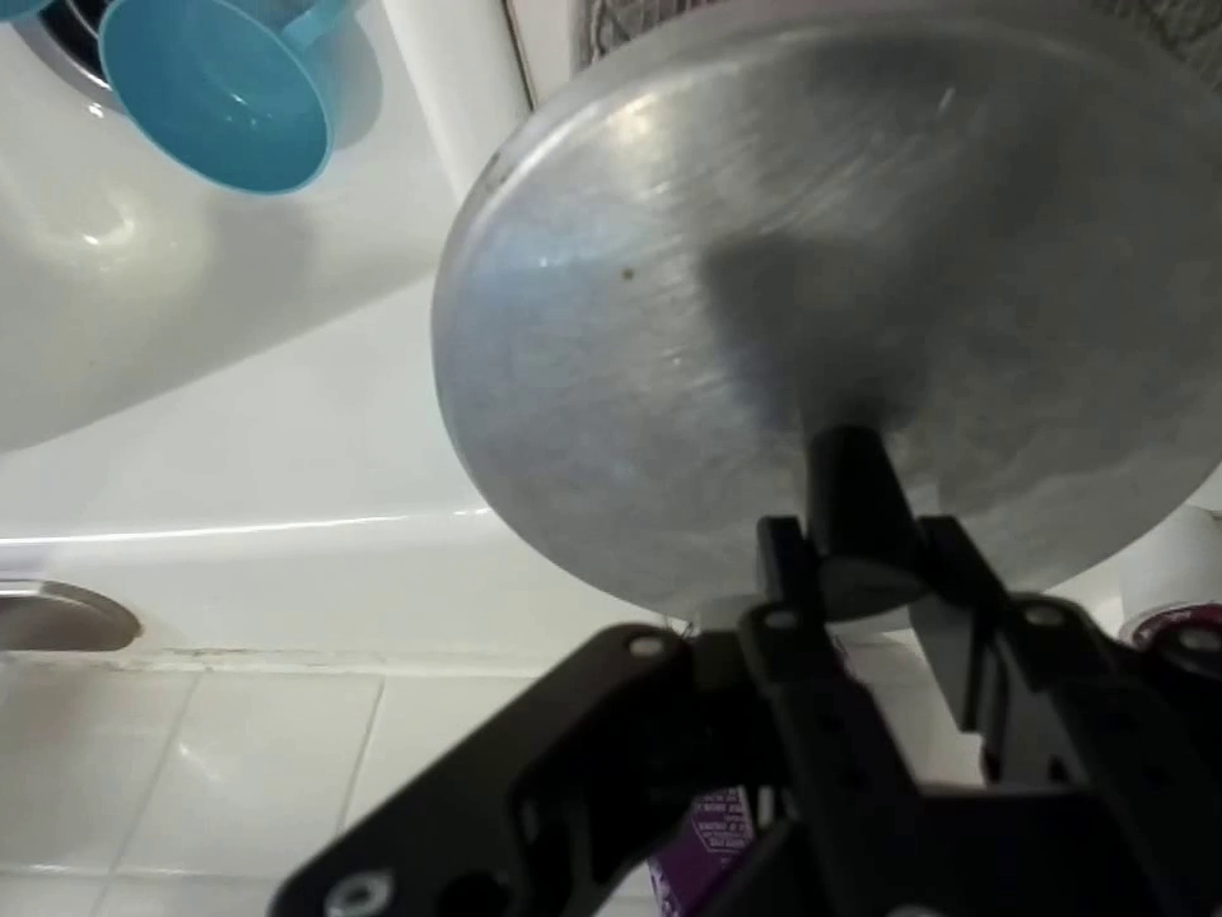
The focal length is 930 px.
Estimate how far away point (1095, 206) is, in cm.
13.7
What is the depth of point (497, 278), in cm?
15.1
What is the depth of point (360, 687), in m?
0.525
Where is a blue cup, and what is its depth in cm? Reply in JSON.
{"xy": [218, 65], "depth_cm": 42.7}
